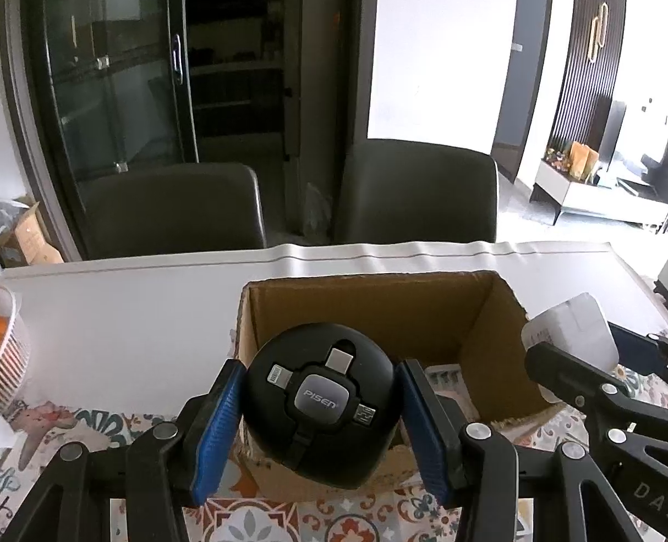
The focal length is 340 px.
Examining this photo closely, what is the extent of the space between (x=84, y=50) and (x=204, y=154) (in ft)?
5.838

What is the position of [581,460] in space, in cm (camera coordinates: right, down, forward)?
(6.0, 4.4, 5.5)

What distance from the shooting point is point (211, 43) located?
89.37 inches

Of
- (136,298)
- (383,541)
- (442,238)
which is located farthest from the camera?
(442,238)

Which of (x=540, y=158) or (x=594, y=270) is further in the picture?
(x=540, y=158)

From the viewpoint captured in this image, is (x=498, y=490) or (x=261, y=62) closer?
(x=498, y=490)

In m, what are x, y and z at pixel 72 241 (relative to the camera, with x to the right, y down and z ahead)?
(-1.392, -0.174, 1.408)

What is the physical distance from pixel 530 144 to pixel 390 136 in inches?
74.97

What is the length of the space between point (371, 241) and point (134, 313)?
51.3 cm

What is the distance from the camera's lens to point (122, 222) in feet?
1.786

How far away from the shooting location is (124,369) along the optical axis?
1.167 ft

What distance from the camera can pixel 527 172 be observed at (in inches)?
99.28

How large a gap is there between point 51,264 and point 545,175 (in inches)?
115.06

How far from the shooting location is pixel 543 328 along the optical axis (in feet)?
0.429

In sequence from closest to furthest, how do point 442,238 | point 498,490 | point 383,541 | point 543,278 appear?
point 498,490 < point 383,541 < point 543,278 < point 442,238

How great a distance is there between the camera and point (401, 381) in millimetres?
107

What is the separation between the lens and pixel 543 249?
61.2cm

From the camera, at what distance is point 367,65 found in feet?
3.558

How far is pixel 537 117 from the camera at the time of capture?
2.243 meters

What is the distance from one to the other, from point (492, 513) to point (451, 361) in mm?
354

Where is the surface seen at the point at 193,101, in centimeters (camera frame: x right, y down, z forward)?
(-123.8, -153.3, 258.2)

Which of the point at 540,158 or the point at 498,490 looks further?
the point at 540,158

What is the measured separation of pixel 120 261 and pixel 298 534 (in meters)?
0.512
